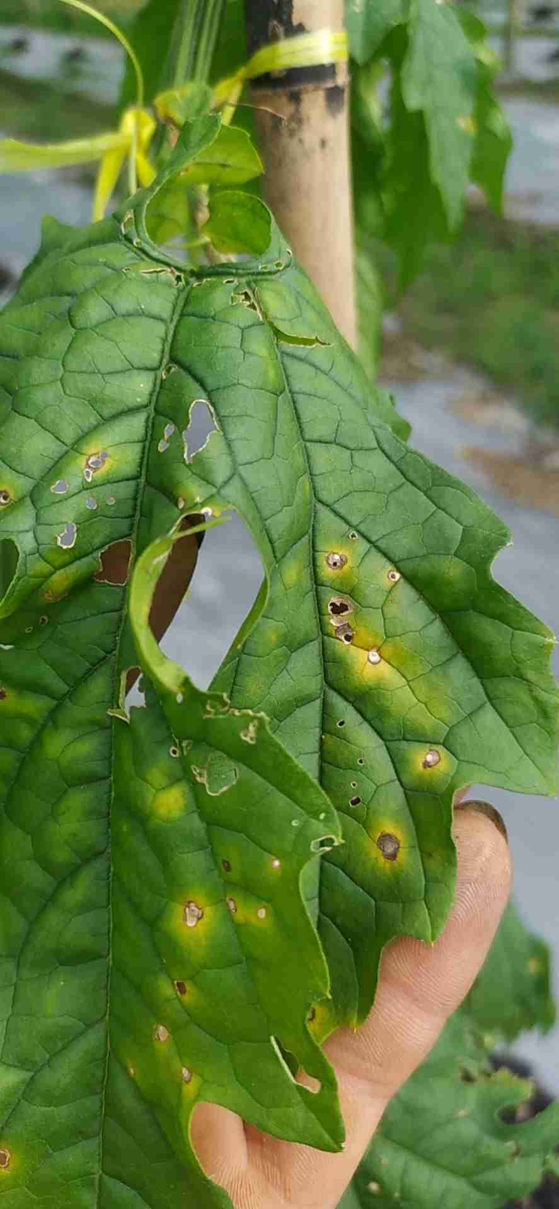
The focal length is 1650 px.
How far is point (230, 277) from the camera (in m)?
0.463
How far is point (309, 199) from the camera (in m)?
0.513
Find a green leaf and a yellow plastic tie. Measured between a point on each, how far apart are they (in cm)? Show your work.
Green leaf: pixel (410, 191), depth ≈ 62.6 cm
Yellow plastic tie: pixel (285, 60), depth ≈ 49.4 cm
Gap in the image plane ≈ 4.9 cm
Depth gap = 62.6 - 49.4 = 13.2 cm
Total distance = sqrt(gap in the image plane^2 + depth gap^2) = sqrt(4.9^2 + 13.2^2) = 14.1 cm
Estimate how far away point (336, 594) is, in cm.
45.5
